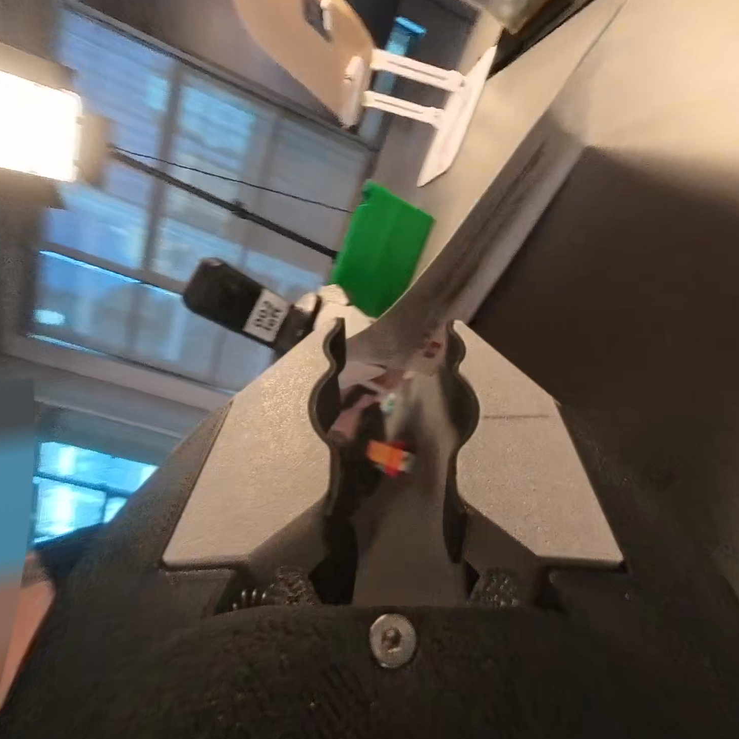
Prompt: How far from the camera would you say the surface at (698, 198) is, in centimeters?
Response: 14.2

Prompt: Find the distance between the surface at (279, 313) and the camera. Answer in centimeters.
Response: 35.8

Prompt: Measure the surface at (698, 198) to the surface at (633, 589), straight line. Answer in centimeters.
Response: 15.3

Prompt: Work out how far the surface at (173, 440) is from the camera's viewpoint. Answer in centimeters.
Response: 356.4

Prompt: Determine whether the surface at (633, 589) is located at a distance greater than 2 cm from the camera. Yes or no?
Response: yes

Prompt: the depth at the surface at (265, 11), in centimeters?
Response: 57.5

